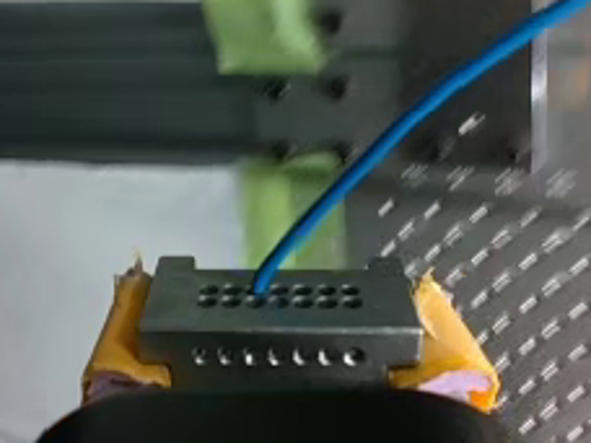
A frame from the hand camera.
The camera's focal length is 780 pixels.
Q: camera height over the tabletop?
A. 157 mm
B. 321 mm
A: B
